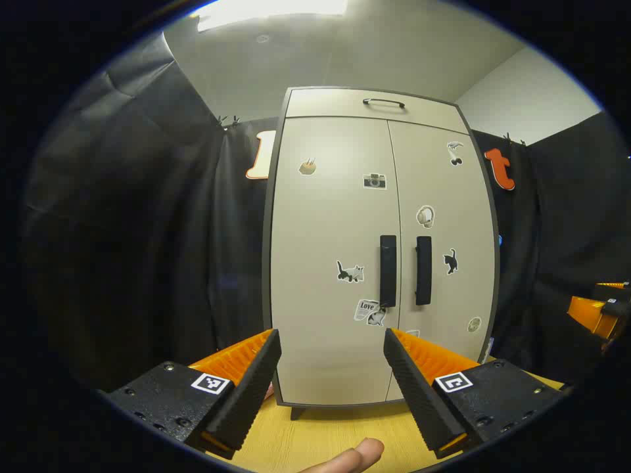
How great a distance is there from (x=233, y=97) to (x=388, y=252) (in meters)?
1.804

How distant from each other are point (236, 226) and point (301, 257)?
543 millimetres

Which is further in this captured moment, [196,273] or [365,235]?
[196,273]

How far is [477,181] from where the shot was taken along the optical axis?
370mm

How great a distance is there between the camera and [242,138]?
87.6 centimetres

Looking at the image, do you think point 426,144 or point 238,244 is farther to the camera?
point 238,244

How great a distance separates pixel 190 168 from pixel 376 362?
90.5 centimetres

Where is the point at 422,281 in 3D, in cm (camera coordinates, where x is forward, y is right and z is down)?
(32.7, 18.6, 9.0)

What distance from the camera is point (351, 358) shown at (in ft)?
1.145

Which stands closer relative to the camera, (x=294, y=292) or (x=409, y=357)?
(x=409, y=357)

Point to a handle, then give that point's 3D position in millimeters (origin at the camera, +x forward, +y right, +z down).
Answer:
[384, 103], at (420, 168, -394)

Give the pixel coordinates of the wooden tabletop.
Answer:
[318, 437]

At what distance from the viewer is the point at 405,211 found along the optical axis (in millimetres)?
377

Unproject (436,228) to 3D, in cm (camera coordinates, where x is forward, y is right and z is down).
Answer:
(36.8, 23.9, -2.0)

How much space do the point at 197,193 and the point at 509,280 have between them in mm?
1383

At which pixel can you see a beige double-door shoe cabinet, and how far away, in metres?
(332, 217), 0.381 metres

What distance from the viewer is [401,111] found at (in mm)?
414

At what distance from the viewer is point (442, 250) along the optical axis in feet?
1.187

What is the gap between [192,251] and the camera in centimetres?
70.5

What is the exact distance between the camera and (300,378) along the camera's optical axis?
0.346m
